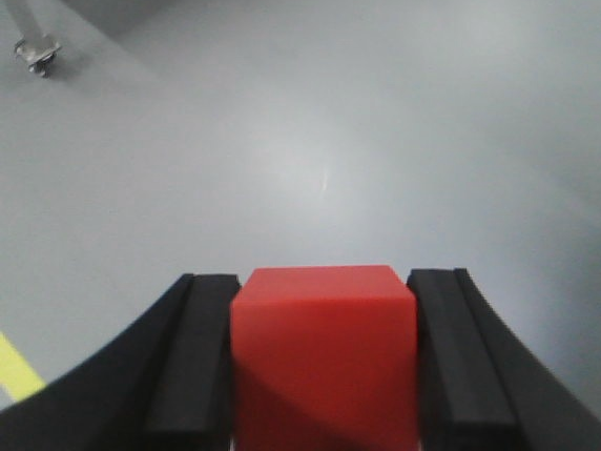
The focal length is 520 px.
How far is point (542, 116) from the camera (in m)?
1.424
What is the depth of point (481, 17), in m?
1.624
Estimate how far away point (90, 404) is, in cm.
7.8
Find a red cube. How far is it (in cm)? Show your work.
Location: (323, 335)
Edge pixels: (235, 361), (415, 357)
Size in pixels = √((415 - 235)² + (361 - 357)²) = 180 px
Physical size ≈ 3.8 cm
Distance from the camera = focal length × physical size / size in pixels = 520 × 3.8 / 180 = 11.0 cm
